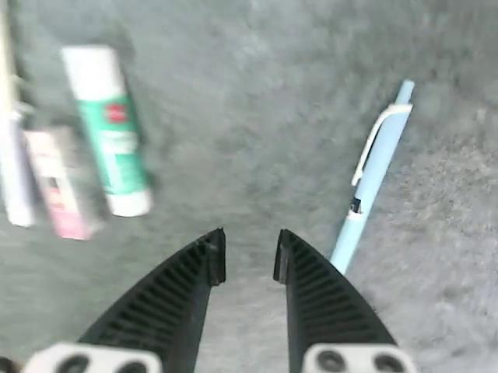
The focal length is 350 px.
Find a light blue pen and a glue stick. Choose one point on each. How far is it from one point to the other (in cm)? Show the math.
Light blue pen: at (369, 179), depth ≈ 19.4 cm
Glue stick: at (105, 128), depth ≈ 16.8 cm
Gap across the image ≈ 13.7 cm
Depth gap = 19.4 - 16.8 = 2.6 cm
Distance = √(gap across the image² + depth gap²) = √(13.7² + 2.6²) = 13.9 cm
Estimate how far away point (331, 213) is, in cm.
20.8
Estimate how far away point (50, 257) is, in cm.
21.9
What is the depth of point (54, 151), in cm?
17.5
